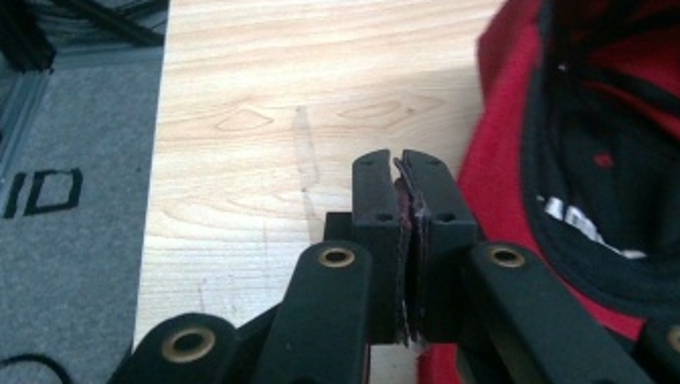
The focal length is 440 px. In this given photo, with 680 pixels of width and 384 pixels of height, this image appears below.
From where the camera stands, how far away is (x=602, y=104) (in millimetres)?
244

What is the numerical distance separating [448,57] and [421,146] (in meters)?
0.08

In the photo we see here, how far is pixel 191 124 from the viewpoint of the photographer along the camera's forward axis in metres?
0.24

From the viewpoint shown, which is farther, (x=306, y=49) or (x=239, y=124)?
(x=306, y=49)

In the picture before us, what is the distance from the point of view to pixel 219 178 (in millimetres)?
224

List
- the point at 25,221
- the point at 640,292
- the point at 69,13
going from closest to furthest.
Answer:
the point at 640,292 → the point at 25,221 → the point at 69,13

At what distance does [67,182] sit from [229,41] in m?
0.86

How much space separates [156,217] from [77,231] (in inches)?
32.31

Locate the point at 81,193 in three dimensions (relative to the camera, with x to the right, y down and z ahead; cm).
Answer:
(-54.8, 0.1, 95.0)

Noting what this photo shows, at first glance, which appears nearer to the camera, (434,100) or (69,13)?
(434,100)

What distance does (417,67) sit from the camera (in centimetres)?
26.8

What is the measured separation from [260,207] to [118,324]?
28.51 inches

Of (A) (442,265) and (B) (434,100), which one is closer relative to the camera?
(A) (442,265)

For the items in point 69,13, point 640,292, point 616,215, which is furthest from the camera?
point 69,13

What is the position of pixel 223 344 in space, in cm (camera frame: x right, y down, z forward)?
(-1.5, 2.0, 5.8)

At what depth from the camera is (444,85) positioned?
0.849ft

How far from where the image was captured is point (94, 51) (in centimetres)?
119.5

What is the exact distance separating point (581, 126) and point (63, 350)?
0.88 metres

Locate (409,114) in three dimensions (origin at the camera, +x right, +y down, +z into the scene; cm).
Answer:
(4.0, -4.4, 24.7)

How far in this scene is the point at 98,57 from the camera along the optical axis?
118.2 centimetres

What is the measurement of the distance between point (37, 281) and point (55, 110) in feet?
1.49

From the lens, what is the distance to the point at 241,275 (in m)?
0.20

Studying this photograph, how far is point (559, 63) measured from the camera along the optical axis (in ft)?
0.84
